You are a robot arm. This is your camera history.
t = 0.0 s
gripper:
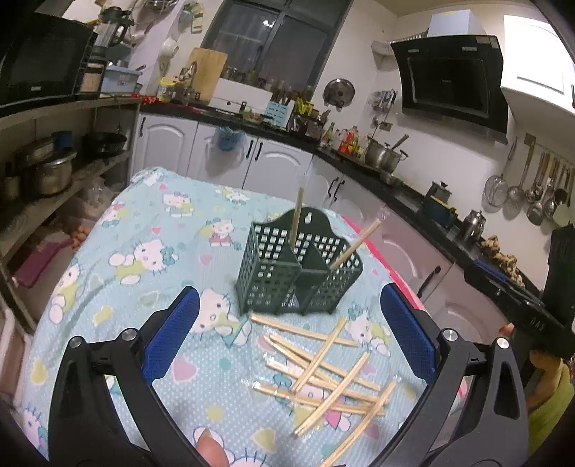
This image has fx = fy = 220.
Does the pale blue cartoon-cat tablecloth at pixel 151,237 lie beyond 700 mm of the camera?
No.
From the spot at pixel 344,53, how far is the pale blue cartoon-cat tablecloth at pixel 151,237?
2224 mm.
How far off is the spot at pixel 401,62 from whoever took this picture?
1084 mm.
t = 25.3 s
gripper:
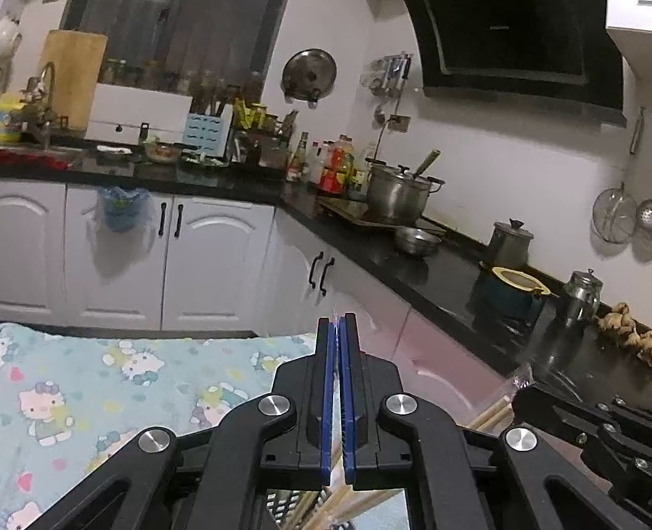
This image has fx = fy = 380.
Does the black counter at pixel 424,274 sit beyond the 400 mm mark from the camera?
Yes.
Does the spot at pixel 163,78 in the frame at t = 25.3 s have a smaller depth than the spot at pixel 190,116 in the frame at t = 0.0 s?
No.
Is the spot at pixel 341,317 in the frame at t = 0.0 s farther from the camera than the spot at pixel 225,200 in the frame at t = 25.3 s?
No.
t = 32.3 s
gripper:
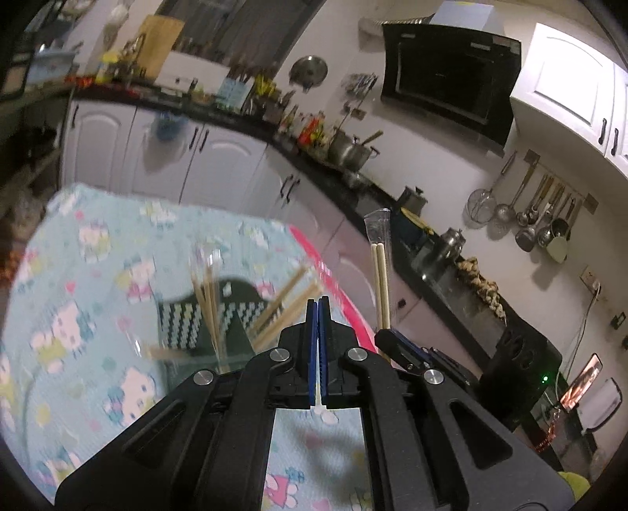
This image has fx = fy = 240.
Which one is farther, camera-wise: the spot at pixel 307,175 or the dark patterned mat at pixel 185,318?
The spot at pixel 307,175.
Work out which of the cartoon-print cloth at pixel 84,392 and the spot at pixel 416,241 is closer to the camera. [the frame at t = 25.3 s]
The cartoon-print cloth at pixel 84,392.
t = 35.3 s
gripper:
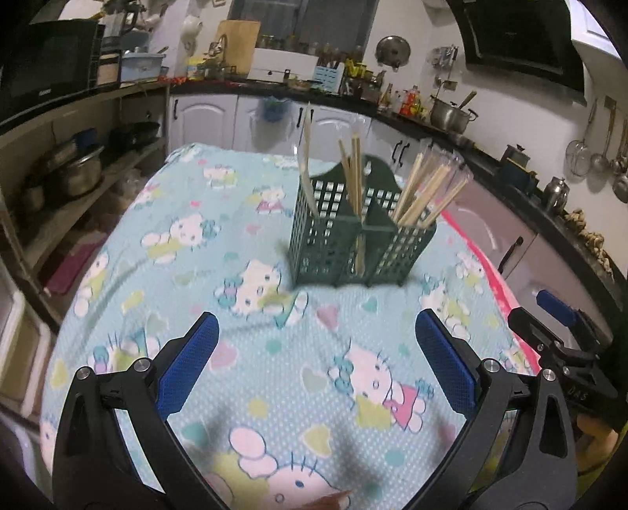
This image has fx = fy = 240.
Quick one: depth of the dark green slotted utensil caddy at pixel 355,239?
275 mm.
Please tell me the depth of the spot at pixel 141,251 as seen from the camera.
283 mm.
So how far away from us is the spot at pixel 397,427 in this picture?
182 mm.
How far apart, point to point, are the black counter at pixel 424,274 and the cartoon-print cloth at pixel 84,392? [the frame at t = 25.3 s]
779 mm.
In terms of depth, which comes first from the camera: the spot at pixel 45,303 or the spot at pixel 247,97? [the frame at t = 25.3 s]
The spot at pixel 45,303.
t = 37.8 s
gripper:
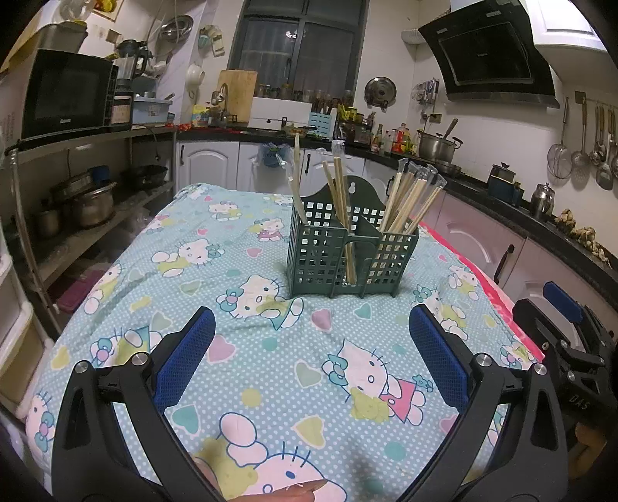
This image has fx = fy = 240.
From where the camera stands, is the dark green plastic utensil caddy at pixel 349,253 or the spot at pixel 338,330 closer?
The spot at pixel 338,330.
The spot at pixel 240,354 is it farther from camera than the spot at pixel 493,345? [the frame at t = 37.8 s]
No.
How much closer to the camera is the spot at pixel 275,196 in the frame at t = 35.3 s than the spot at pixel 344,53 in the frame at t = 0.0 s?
1099 mm.
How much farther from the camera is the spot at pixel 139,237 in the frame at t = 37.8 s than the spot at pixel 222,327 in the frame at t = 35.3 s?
151 mm.
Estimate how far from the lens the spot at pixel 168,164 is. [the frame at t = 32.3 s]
1112 mm.
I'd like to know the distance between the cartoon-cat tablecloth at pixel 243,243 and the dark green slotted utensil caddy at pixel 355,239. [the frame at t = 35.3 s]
168 mm.
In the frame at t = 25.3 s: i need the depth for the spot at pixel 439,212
1497 mm.
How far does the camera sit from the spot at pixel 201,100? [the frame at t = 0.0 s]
1524 mm.
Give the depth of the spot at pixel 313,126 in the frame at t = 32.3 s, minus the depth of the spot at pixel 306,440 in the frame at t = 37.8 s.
1383 mm.
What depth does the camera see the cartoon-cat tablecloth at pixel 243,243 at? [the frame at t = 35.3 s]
348 mm.
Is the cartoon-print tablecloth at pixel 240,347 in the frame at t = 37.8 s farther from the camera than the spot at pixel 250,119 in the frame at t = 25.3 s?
No.
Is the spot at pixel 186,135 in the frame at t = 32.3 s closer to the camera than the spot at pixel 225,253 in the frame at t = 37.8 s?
No.
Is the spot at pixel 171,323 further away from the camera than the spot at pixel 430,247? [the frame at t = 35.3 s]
No.
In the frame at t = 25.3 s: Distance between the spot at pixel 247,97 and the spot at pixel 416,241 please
1266 mm.
